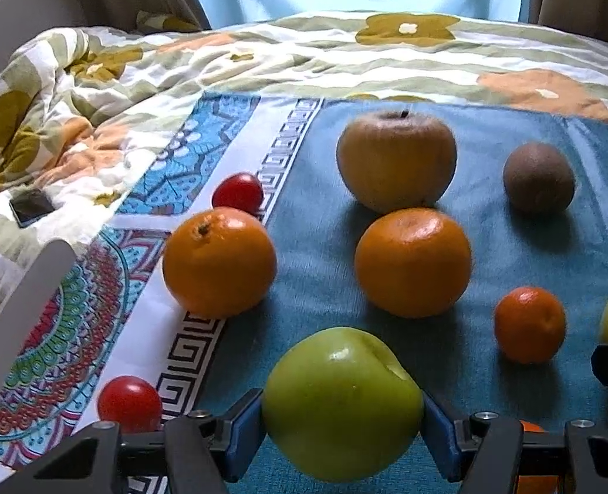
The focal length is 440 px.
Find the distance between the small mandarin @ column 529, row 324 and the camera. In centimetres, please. Around 17.0 cm
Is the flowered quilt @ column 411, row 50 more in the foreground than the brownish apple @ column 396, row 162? No
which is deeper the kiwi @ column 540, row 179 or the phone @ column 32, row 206 The phone
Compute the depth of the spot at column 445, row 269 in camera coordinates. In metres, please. Around 0.192 m
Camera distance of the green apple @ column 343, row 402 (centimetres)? Around 11.7 cm
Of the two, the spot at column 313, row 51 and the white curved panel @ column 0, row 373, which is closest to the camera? The white curved panel @ column 0, row 373
